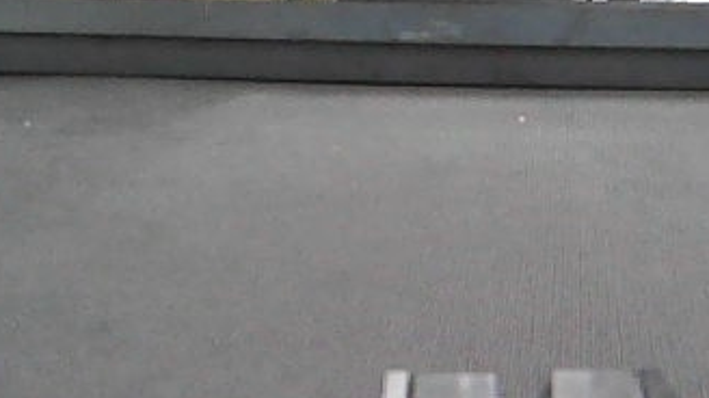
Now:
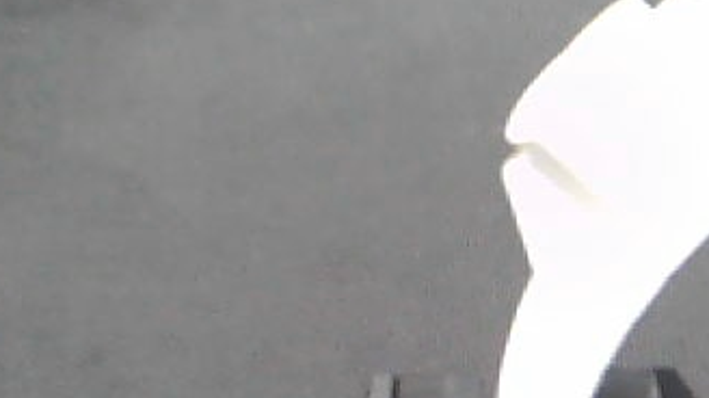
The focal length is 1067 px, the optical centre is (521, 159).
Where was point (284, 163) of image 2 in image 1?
[301, 223]
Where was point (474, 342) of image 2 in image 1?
[469, 329]
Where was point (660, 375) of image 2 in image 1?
on the gripper
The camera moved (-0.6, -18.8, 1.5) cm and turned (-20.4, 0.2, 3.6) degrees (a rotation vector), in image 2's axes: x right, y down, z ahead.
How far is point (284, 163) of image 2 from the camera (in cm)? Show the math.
Match in image 1: (301, 223)
Lens distortion: small
Corrected for the turn = (301, 223) rotated by (20.4, -0.2, -3.6) degrees = (280, -152)
Shift in y = -152 - 163 = -315 px
Pixels from centre = -152 - 159 = -311 px
Depth = (focal length * move down - pixels from centre * move ahead) / shift = (1067 * (-18.8) - (-311) * 1.5) / (-315) = (-20059.6 - (-466.5)) / (-315) = -19593.1 / (-315) = 62.2 cm
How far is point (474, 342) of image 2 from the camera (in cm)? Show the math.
Match in image 1: (469, 329)
Lens distortion: small
Corrected for the turn = (469, 329) rotated by (20.4, -0.2, -3.6) degrees = (464, -52)
Shift in y = -52 - 342 = -394 px
Pixels from centre = -52 - 159 = -211 px
Depth = (focal length * move down - pixels from centre * move ahead) / shift = (1067 * (-18.8) - (-211) * 1.5) / (-394) = (-20059.6 - (-316.5)) / (-394) = -19743.1 / (-394) = 50.1 cm
